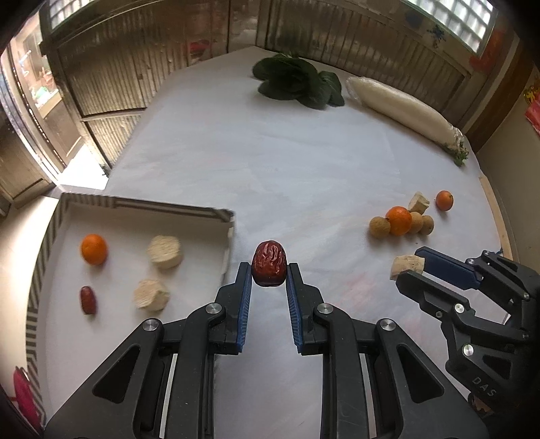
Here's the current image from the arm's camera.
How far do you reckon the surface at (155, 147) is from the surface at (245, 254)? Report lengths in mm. 193 mm
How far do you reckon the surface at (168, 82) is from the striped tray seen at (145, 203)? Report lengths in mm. 341 mm
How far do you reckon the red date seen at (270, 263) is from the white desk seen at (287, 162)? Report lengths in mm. 165 mm
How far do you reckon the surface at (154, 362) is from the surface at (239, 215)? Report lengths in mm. 167 mm
